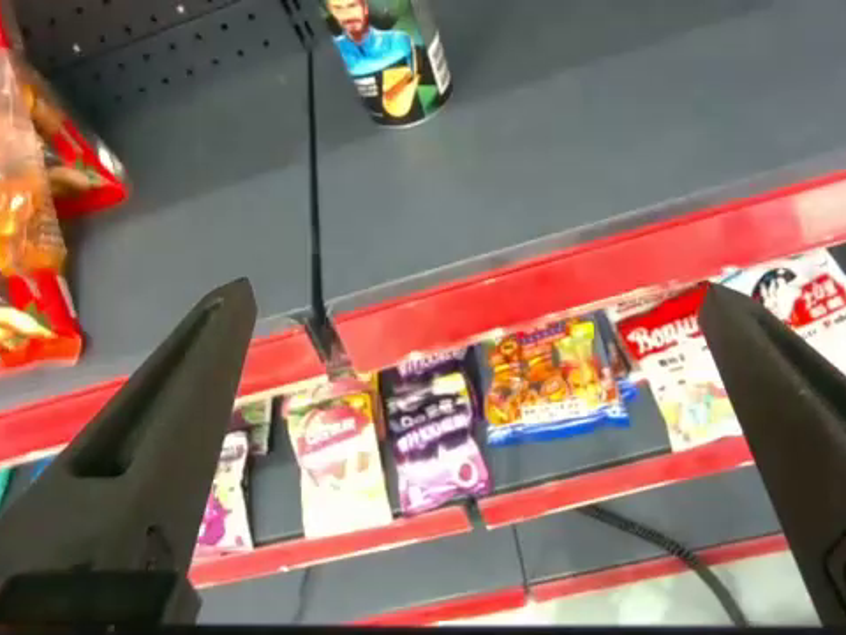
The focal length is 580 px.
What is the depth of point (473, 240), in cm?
32.6
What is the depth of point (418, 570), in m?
1.019
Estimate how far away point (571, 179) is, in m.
0.332
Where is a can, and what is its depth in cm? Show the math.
Location: (386, 34)
Edge pixels: (346, 69), (438, 39)
Apparent size = √((438 − 346)² + (69 − 39)²) = 97 px
Actual size ≈ 6.3 cm
Distance from the camera = focal length × actual size / apparent size = 580 × 6.3 / 97 = 37.7 cm
